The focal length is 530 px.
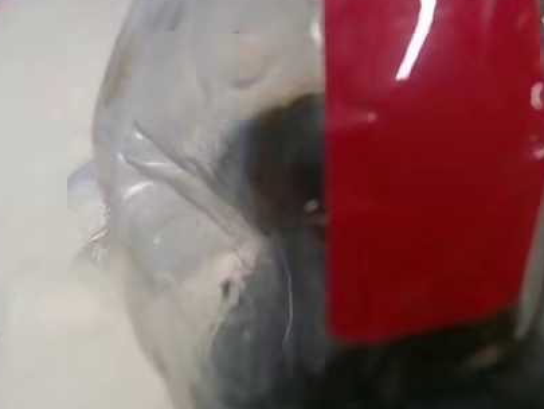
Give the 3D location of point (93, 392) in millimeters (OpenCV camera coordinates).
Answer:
(-76, 80, 239)

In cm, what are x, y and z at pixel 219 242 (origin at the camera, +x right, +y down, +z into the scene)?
(-1.8, 1.3, 19.1)

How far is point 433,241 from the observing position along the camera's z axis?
8.4 cm

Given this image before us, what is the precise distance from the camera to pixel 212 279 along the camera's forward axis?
0.186 m

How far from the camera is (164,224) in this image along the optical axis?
0.225 m

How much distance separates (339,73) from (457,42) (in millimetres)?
19

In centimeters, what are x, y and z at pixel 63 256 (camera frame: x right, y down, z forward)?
(-11.5, 2.8, 31.0)

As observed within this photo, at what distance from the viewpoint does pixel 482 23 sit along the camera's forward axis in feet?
0.254

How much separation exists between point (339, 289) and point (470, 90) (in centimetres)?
3.9

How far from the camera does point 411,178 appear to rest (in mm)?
82

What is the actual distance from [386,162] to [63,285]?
0.250 meters

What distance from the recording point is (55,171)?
38.0cm

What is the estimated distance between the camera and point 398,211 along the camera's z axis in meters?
0.084

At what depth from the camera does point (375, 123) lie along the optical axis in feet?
0.267

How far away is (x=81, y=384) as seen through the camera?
243mm

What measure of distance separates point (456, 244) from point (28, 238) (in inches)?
11.63

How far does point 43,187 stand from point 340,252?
320 mm
